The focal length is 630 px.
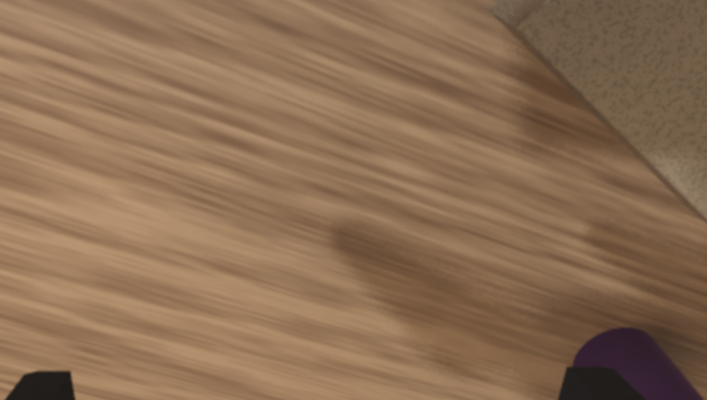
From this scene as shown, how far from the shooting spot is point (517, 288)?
28.0 cm

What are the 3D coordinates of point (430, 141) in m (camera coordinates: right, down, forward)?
(0.028, -0.022, 0.240)

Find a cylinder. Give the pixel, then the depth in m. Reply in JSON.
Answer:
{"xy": [669, 396], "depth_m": 0.264}

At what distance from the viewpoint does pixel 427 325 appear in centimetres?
28.3

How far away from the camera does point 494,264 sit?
272 millimetres

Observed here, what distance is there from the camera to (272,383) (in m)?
0.29

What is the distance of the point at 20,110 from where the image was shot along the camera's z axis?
0.21 m

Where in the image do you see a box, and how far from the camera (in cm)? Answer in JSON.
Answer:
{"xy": [702, 36], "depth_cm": 20.8}

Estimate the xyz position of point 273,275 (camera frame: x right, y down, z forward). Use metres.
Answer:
(-0.033, 0.031, 0.259)

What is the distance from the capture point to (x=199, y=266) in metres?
0.25

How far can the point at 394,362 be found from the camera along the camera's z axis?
0.956ft

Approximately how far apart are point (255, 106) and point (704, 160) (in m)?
0.15

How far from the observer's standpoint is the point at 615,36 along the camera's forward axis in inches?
8.00
